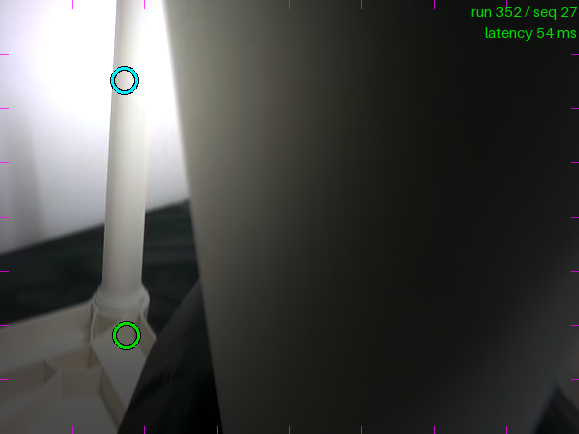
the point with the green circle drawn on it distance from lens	0.397 m
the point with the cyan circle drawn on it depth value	0.333 m
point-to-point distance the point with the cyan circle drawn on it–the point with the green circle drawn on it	0.239 m
